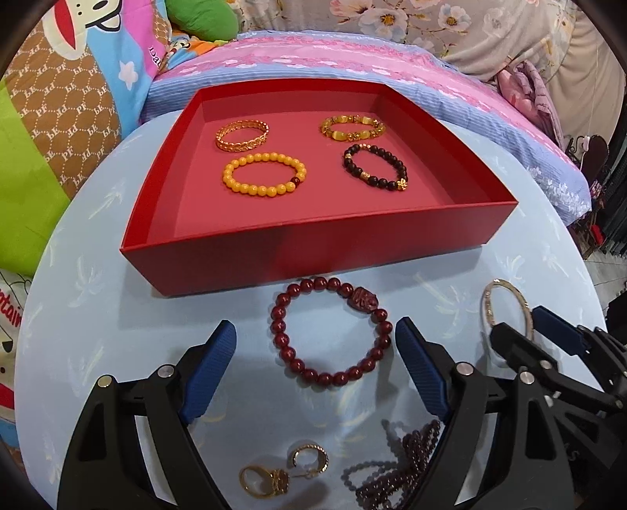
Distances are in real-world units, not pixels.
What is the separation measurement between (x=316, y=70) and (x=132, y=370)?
43.9 centimetres

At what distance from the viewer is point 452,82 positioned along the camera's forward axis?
48.9 cm

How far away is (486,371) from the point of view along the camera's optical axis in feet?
0.359

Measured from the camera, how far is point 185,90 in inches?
11.79

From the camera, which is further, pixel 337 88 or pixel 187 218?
pixel 337 88

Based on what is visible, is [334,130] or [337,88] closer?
[334,130]

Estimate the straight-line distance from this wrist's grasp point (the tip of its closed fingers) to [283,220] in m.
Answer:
0.069

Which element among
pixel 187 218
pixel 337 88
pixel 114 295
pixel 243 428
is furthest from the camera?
pixel 337 88

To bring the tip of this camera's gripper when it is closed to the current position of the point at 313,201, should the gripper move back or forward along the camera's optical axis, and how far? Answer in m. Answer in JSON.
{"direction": "forward", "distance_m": 0.044}

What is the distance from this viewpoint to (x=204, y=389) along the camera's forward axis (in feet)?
0.238

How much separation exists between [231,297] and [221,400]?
58 millimetres

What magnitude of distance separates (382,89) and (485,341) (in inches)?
12.17

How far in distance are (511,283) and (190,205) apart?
263 mm

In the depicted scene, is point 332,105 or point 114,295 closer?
point 114,295

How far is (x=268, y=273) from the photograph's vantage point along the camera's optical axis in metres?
0.124

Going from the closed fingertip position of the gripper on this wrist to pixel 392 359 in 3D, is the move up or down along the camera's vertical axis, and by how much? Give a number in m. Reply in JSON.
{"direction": "down", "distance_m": 0.021}

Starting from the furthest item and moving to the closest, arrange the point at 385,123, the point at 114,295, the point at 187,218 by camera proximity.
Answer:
the point at 385,123 → the point at 187,218 → the point at 114,295

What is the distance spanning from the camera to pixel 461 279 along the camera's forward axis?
0.146m

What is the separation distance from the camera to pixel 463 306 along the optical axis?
0.441 ft

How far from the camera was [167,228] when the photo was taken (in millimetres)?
139

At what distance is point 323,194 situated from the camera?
0.180 m

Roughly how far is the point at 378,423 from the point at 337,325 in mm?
58

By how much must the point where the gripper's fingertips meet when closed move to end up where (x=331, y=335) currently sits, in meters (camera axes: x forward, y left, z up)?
(-0.009, -0.010, -0.008)

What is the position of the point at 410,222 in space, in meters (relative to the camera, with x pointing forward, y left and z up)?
(0.112, -0.048, 0.016)

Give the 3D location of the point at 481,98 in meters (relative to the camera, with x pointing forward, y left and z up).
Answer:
(0.453, -0.481, 0.447)

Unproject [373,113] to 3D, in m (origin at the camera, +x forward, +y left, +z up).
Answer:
(0.287, -0.084, 0.197)

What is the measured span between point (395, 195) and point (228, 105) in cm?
22.1
